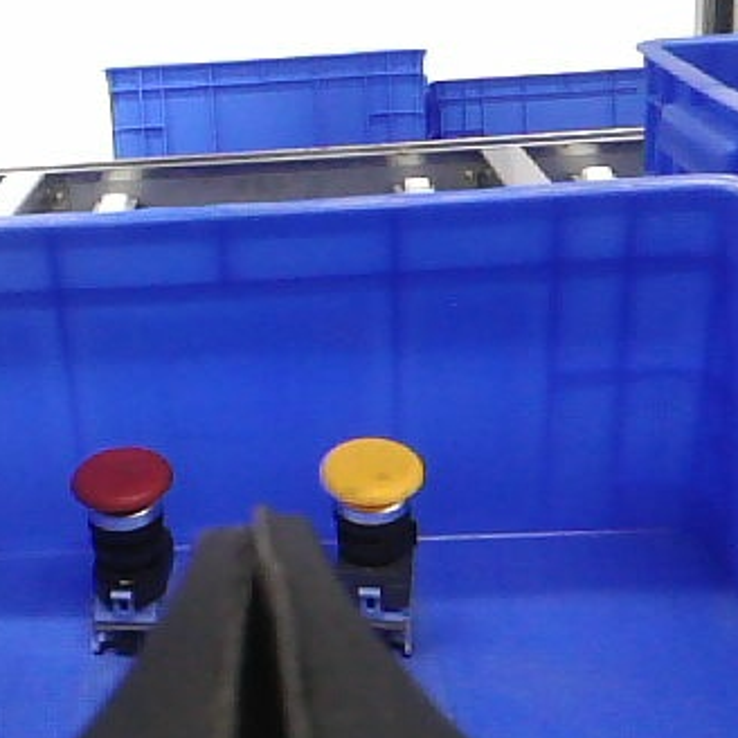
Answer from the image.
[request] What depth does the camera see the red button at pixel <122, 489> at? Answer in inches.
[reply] roughly 16.6 in
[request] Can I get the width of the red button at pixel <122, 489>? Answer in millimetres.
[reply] roughly 39 mm
